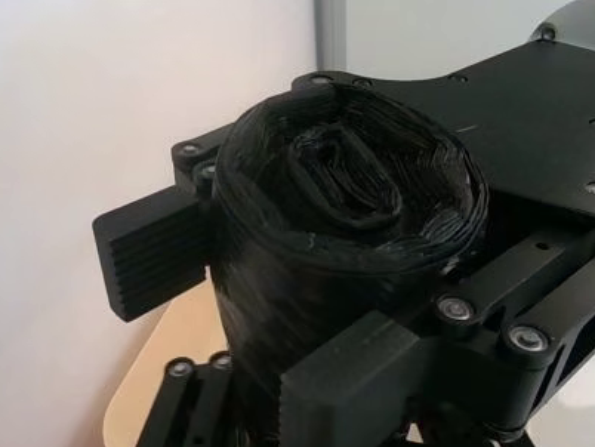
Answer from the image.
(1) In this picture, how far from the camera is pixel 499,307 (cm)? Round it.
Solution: 8 cm
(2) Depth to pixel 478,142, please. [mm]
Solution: 108 mm
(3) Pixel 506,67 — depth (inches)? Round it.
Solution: 6 in
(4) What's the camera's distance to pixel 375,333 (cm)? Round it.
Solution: 9 cm
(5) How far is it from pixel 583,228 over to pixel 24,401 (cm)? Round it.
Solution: 31 cm
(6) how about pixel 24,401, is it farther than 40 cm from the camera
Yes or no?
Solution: no
